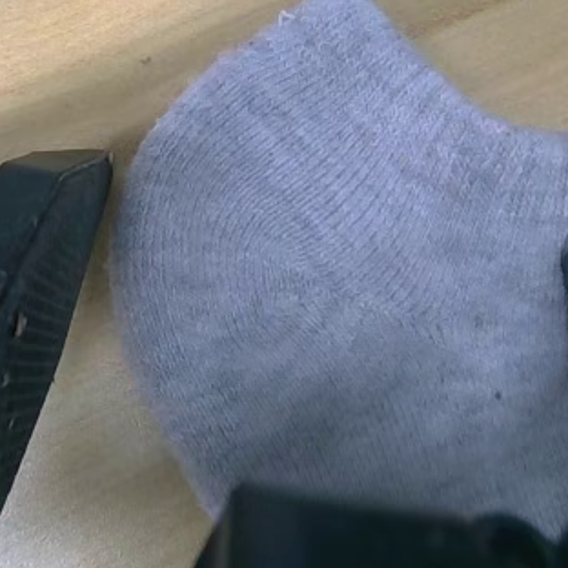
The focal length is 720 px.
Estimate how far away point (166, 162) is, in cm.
10.2
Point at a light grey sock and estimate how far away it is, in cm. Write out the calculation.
Pixel: (337, 246)
Opposite edges: (121, 209), (566, 320)
Size in the image = √((566 - 121)² + (320 - 209)²) = 459 px
Real size ≈ 6.6 cm
Depth = focal length × real size / size in the image = 720 × 6.6 / 459 = 10.4 cm
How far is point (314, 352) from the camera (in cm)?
10.3
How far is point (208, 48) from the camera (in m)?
0.115
